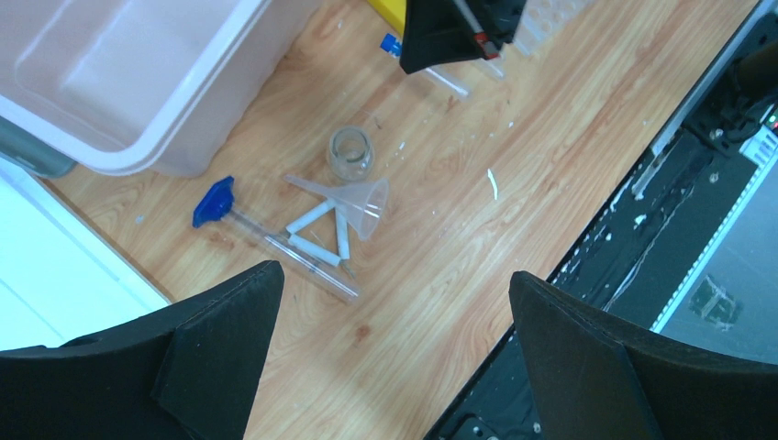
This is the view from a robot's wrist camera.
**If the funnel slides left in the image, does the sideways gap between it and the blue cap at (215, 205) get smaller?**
yes

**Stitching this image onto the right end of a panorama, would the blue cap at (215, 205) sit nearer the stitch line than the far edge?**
yes

